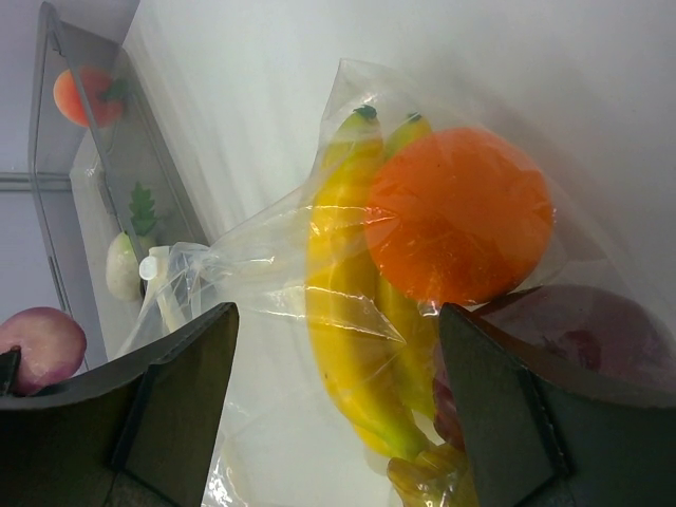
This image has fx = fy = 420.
Trimming one side off the image so that the orange at (458, 226) stays in, which side goes, the left or right?

Left.

Taking image rows numbered from the top, is the row of the orange at (458, 226) minus the row of the banana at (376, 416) negative or positive?

Negative.

Picture a shutter sliding up over the image from the bottom. Which gets covered first: the banana or the orange at (458, 226)?

The banana.

Does the orange at (458, 226) appear somewhere other than right of the photo's centre?

No.

